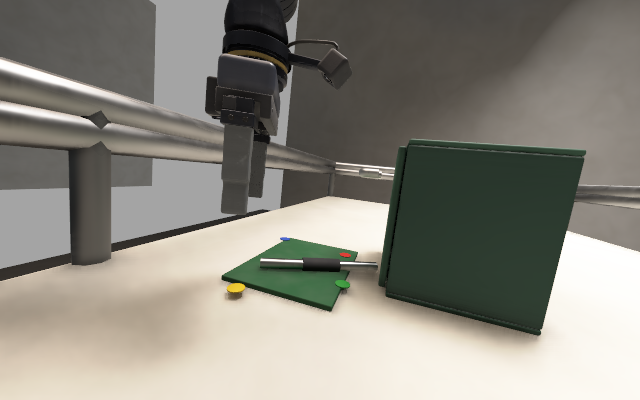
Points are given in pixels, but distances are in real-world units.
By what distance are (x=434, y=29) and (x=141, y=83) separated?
6.61 m

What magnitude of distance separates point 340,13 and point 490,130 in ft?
8.71

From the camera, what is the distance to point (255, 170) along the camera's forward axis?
31.0 cm

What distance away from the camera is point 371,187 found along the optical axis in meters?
3.44

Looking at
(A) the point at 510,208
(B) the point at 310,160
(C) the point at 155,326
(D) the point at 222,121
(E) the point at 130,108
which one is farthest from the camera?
(B) the point at 310,160

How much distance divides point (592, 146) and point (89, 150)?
420.4 centimetres

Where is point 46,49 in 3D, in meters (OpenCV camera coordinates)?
(-4.971, -2.735, 4.188)

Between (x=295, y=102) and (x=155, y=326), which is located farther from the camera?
(x=295, y=102)

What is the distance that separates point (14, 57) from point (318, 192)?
219.74 inches

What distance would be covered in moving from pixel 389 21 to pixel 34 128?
3.98 metres

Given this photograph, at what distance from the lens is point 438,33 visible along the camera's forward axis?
301.5 cm

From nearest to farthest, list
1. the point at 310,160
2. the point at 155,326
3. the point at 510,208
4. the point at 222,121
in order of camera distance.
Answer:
1. the point at 222,121
2. the point at 155,326
3. the point at 510,208
4. the point at 310,160

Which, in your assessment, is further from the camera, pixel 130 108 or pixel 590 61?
pixel 590 61

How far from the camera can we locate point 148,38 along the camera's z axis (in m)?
5.77

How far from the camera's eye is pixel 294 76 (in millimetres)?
3650

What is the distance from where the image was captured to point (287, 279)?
32.8 cm

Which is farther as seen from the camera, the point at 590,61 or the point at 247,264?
the point at 590,61

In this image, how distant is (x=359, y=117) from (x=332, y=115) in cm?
41.6

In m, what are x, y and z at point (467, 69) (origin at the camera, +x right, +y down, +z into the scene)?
(1.890, -1.672, 2.953)

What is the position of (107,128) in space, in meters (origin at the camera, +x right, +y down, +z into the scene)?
(-0.292, -0.098, 0.316)

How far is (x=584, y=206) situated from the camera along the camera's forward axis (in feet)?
8.93

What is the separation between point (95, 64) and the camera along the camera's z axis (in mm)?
4871

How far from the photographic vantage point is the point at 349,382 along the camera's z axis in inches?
7.30
